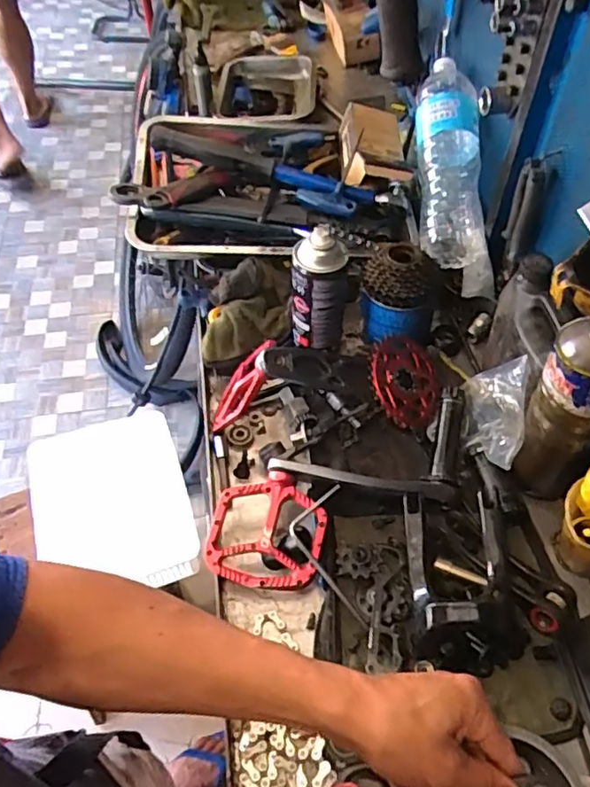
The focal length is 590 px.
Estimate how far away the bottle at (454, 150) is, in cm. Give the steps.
Edge pixels: (443, 56), (454, 269)
Actual size ≈ 30.1 cm
Size in pixels = √((454 − 443)² + (269 − 56)²) = 213 px
Depth = focal length × actual size / size in pixels = 590 × 30.1 / 213 = 83.4 cm
